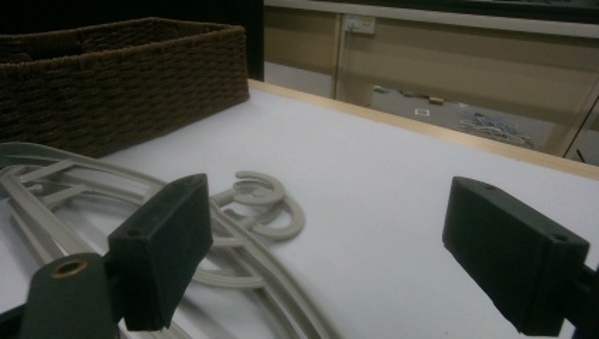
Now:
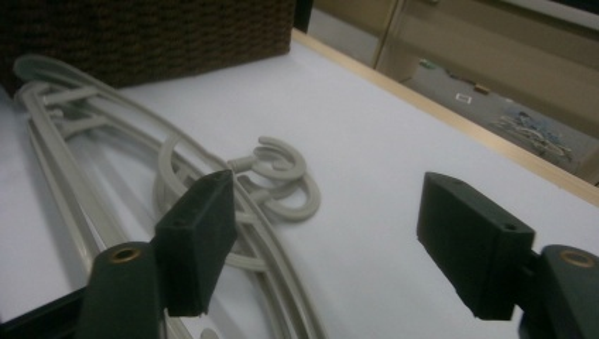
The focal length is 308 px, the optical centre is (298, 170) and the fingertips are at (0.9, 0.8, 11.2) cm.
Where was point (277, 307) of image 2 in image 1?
[286, 322]
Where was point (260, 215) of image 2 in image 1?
[250, 236]
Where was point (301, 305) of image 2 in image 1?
[312, 316]
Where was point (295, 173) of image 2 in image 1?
[275, 196]
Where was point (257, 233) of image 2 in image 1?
[249, 254]
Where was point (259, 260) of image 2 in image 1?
[255, 278]
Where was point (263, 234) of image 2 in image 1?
[256, 253]
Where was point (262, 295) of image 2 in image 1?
[267, 314]
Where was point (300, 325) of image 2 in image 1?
[314, 336]
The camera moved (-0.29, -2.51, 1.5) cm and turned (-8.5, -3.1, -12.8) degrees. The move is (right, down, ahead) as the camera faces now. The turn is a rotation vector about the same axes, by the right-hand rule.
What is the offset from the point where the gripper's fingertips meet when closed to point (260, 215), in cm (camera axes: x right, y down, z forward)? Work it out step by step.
In image 1: (250, 236)
Lens distortion: small
With the camera's turn undone = (250, 236) rotated by (8.5, 3.1, 12.8) degrees = (259, 179)
Parallax in y = 179 - 215 = -36 px
Pixels from centre = 179 - 170 = 9 px
Depth = (focal length · move down - pixels from centre · move ahead) / parallax = (308 · (-2.51) - 9 · 1.5) / (-36) = (-773.08 - 13.5) / (-36) = -786.58 / (-36) = 21.8 cm
Right of the camera = (x - centre x) · depth / focal length = (260 - 298) · 21.8 / 308 = -2.7 cm
Down from the camera = (y - centre y) · depth / focal length = (215 - 170) · 21.8 / 308 = 3.2 cm
Offset = (right, down, depth) - fingertips = (-2.7, 3.2, 21.8) - (0.9, 0.8, 11.2) = (-3.6, 2.4, 10.6) cm
Is that point where the fingertips would close? no
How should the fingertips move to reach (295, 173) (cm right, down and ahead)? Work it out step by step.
In image 1: (275, 196)
Lens distortion: small
With the camera's turn undone = (275, 196) rotated by (8.5, 3.1, 12.8) degrees = (292, 147)
Parallax in y = 147 - 173 = -26 px
Pixels from centre = 147 - 170 = -23 px
Depth = (focal length · move down - pixels from centre · move ahead) / parallax = (308 · (-2.51) - (-23) · 1.5) / (-26) = (-773.08 - (-34.5)) / (-26) = -738.58 / (-26) = 28.4 cm
Right of the camera = (x - centre x) · depth / focal length = (295 - 298) · 28.4 / 308 = -0.3 cm
Down from the camera = (y - centre y) · depth / focal length = (173 - 170) · 28.4 / 308 = 0.3 cm
Offset = (right, down, depth) - fingertips = (-0.3, 0.3, 28.4) - (0.9, 0.8, 11.2) = (-1.2, -0.5, 17.2) cm
Is that point where the fingertips would close? no
